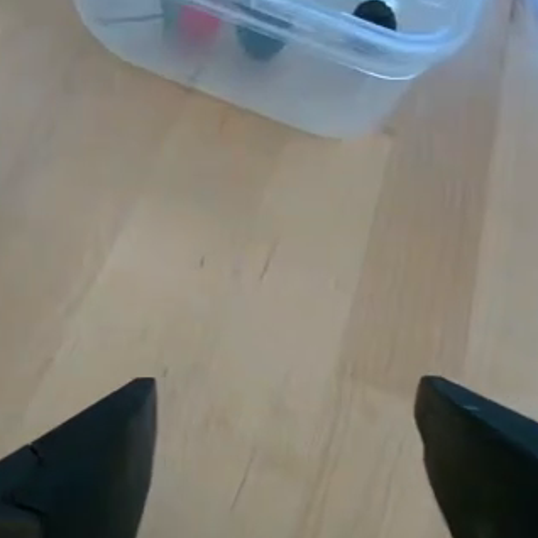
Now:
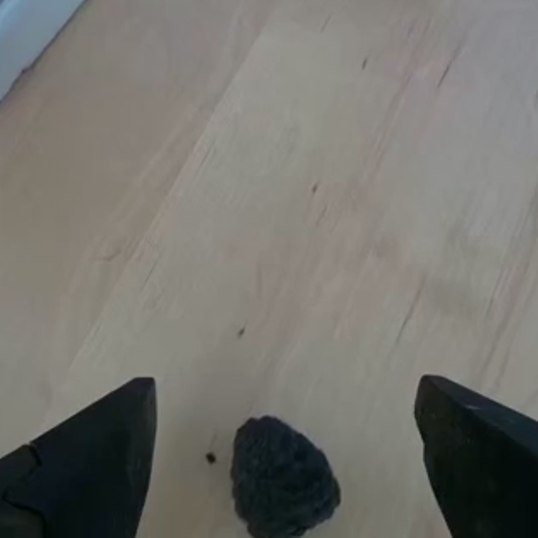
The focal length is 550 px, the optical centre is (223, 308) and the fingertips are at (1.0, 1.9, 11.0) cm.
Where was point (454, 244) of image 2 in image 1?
[277, 409]
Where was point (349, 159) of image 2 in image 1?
[192, 345]
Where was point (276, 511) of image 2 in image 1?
out of view
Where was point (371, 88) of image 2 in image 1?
[207, 283]
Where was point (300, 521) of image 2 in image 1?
out of view
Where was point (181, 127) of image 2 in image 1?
[51, 325]
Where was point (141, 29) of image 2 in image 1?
[15, 240]
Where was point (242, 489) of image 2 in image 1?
out of view
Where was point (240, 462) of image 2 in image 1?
out of view
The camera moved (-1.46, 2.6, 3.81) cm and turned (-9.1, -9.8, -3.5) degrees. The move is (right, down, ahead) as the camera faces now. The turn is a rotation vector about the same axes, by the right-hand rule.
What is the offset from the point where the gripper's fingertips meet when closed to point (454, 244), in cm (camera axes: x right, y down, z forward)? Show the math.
In image 1: (277, 409)
Lens distortion: small
Without the rotation = (277, 409) rotated by (9.1, 9.8, 3.5) degrees = (369, 328)
Parallax in x = 369 − 454 = -85 px
Pixels from centre = 369 − 223 = 146 px
Depth = (focal length × move right − pixels from centre × move ahead) ÷ parallax = (550 × (-1.46) − 146 × 3.81) ÷ (-85) = (-803 − 556.26) ÷ (-85) = -1359.26 ÷ (-85) = 16.0 cm
Right of the camera = (x − centre x) × depth ÷ focal length = (454 − 223) × 16.0 ÷ 550 = 6.7 cm
Down from the camera = (y − centre y) × depth ÷ focal length = (244 − 308) × 16.0 ÷ 550 = -1.9 cm
Offset = (right, down, depth) − fingertips = (6.7, -1.9, 16.0) − (1.0, 1.9, 11.0) = (5.7, -3.8, 5.0) cm
If I closed now, would that point be between the fingertips? no
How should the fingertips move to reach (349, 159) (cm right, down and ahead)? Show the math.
In image 1: (192, 345)
Lens distortion: small
Without the rotation = (192, 345) rotated by (9.1, 9.8, 3.5) degrees = (287, 258)
Parallax in y = 258 − 159 = 99 px
Pixels from centre = 258 − 308 = -50 px
Depth = (focal length × move down − pixels from centre × move ahead) ÷ parallax = (550 × 2.6 − (-50) × 3.81) ÷ 99 = (1430 − (-190.5)) ÷ 99 = 1620.5 ÷ 99 = 16.4 cm
Right of the camera = (x − centre x) × depth ÷ focal length = (349 − 223) × 16.4 ÷ 550 = 3.8 cm
Down from the camera = (y − centre y) × depth ÷ focal length = (159 − 308) × 16.4 ÷ 550 = -4.4 cm
Offset = (right, down, depth) − fingertips = (3.8, -4.4, 16.4) − (1.0, 1.9, 11.0) = (2.8, -6.3, 5.4) cm
If I closed now, would that point be between the fingertips? no
